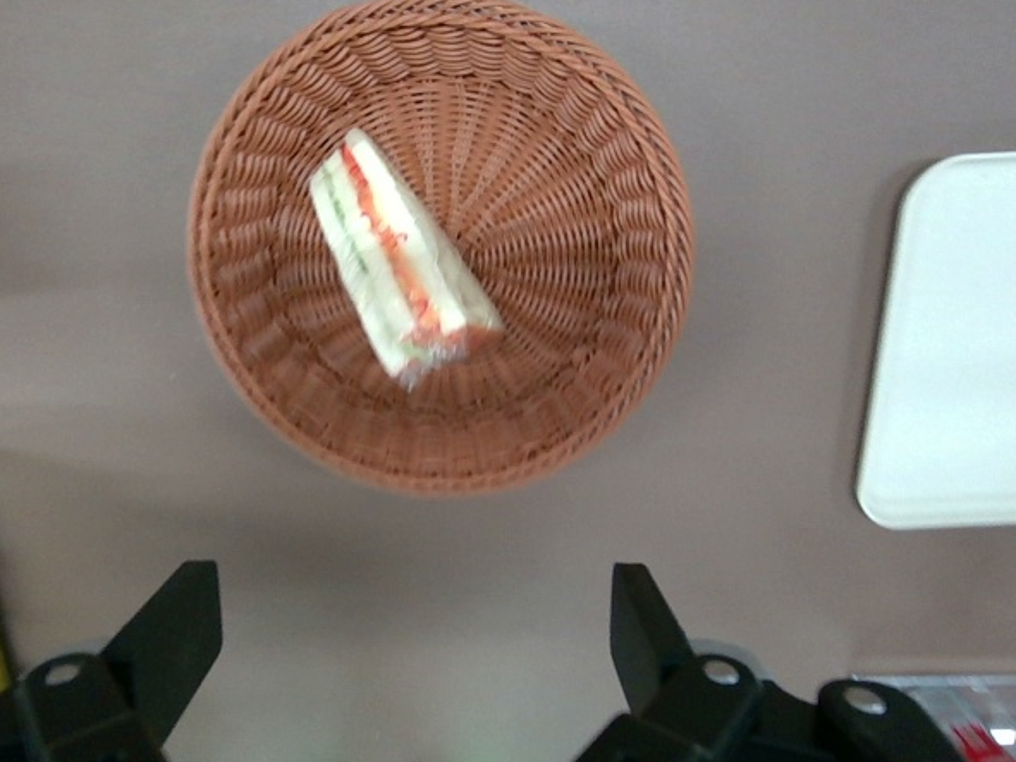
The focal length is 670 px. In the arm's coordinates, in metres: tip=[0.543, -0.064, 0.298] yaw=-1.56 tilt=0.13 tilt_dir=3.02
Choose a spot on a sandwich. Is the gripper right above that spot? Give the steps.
Sandwich: pixel (401, 257)
Going straight down, the gripper lands at: (449, 360)
Offset right in the picture ≈ -0.024 m
Offset up in the picture ≈ 0.048 m
Picture right, in the arm's axes = (cos(yaw), sin(yaw)) = (cos(-1.56), sin(-1.56)) = (0.011, -1.000)
Picture up, in the arm's axes = (-sin(yaw), cos(yaw)) = (1.000, 0.011)
Move = offset right × picture right + offset up × picture up = -0.024 × (0.011, -1.000) + 0.048 × (1.000, 0.011) = (0.048, 0.025) m
Goal = tip + move = (0.543, -0.064) + (0.048, 0.025) = (0.591, -0.039) m
Distance to move = √(0.048² + 0.025²) = 0.054 m
Lined up (within 0.02 m)? 0.054 ≥ 0.02, so no
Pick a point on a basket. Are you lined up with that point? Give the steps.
Basket: pixel (604, 368)
Going straight down, the gripper lands at: (449, 360)
Offset right in the picture ≈ 0.095 m
Offset up in the picture ≈ -0.035 m
Picture right, in the arm's axes = (cos(yaw), sin(yaw)) = (cos(-1.56), sin(-1.56)) = (0.011, -1.000)
Picture up, in the arm's axes = (-sin(yaw), cos(yaw)) = (1.000, 0.011)
Move = offset right × picture right + offset up × picture up = 0.095 × (0.011, -1.000) + (-0.035) × (1.000, 0.011) = (-0.034, -0.095) m
Goal = tip + move = (0.543, -0.064) + (-0.034, -0.095) = (0.509, -0.159) m
Distance to move = √((-0.034)² + (-0.095)²) = 0.101 m
Lined up (within 0.02 m)? 0.101 ≥ 0.02, so no
